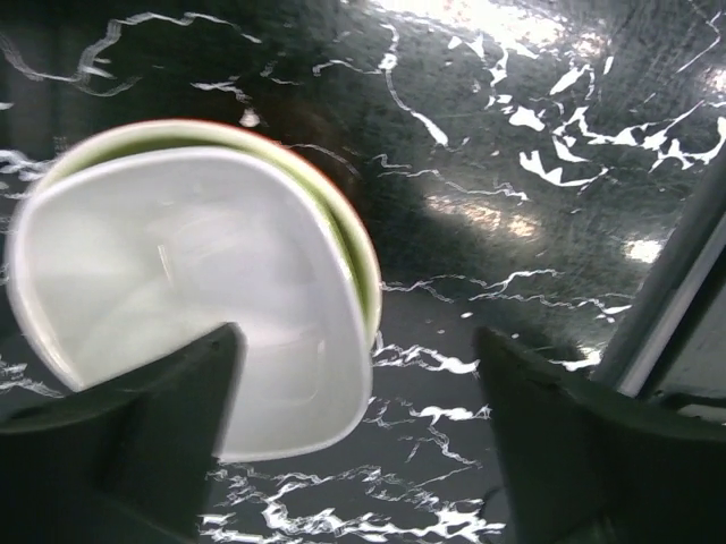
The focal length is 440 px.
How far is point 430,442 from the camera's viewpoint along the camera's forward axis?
256mm

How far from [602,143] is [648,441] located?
159 millimetres

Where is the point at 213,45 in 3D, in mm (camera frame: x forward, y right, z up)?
(161, -55, 84)

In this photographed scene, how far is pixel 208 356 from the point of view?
11.7 cm

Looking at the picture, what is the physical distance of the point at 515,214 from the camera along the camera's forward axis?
7.75 inches

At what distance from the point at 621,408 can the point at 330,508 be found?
0.791ft

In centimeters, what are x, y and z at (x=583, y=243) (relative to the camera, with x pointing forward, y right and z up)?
(20.5, 10.2, 1.5)

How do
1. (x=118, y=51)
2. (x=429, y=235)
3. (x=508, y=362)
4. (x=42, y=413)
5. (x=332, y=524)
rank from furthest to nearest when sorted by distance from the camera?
(x=332, y=524) > (x=429, y=235) > (x=118, y=51) > (x=508, y=362) > (x=42, y=413)

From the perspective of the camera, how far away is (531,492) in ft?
0.338

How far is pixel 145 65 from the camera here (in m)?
0.162

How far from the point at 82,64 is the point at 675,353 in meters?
0.309

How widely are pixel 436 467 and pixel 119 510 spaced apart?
0.221 meters

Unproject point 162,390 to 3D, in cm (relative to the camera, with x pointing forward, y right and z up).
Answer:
(9.1, -4.2, -2.4)

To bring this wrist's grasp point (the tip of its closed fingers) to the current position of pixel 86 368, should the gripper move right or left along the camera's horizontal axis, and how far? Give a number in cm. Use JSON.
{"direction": "left", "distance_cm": 9.4}

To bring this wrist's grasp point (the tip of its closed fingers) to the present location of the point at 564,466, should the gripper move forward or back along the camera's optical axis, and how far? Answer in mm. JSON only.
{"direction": "back", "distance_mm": 63}

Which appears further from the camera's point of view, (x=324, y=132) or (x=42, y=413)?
(x=324, y=132)

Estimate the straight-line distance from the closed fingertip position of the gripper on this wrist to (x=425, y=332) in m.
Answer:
0.080

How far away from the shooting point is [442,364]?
0.759 feet

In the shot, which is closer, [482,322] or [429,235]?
[429,235]

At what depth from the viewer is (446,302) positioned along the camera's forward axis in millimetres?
215

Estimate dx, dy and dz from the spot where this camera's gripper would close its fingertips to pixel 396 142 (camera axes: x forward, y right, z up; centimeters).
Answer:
(3.1, 1.5, 7.4)

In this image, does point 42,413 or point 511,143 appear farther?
point 511,143

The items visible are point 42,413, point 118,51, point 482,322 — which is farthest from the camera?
point 482,322

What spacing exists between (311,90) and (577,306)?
16.2 cm

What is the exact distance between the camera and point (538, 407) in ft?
0.326

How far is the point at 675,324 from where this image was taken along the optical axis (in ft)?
0.760

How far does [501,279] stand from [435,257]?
3.5 cm
